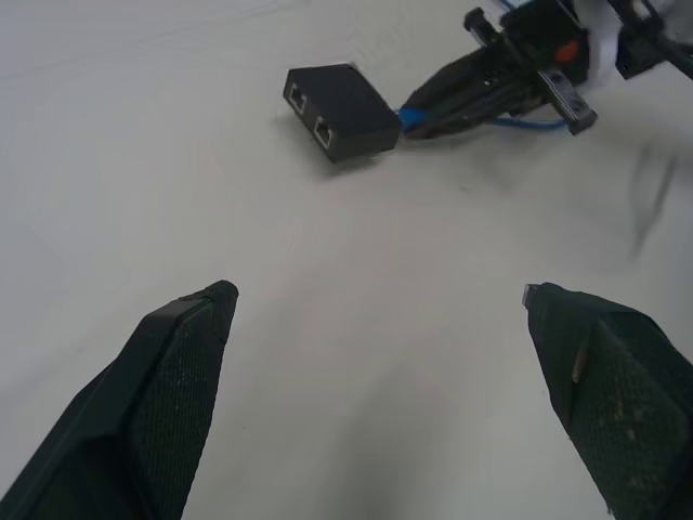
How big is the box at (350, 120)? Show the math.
True span ≈ 6.3 cm
Edges: (312, 67), (374, 153)
Span in pixels = √((374 - 312)² + (153 - 67)²) = 106 px
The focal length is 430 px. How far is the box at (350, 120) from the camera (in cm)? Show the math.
Distance = focal length × true span / span in pixels = 430 × 6.3 / 106 = 25.6 cm
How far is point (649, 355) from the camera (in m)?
0.064
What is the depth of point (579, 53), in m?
0.231
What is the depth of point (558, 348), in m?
0.085
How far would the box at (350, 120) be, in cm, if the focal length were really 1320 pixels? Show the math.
Distance = focal length × true span / span in pixels = 1320 × 6.3 / 106 = 78.5 cm
